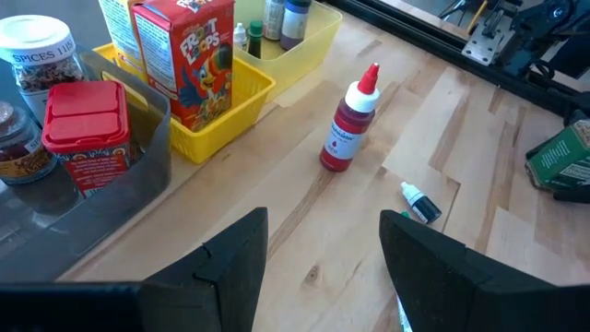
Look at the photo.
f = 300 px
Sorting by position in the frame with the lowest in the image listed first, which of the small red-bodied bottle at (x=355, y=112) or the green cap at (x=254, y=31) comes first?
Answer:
the small red-bodied bottle
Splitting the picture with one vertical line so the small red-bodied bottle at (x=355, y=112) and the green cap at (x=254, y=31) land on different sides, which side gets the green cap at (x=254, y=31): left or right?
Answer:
left
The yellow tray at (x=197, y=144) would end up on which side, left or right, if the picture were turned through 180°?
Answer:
right
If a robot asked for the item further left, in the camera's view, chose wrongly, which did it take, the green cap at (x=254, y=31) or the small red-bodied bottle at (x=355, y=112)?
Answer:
the small red-bodied bottle
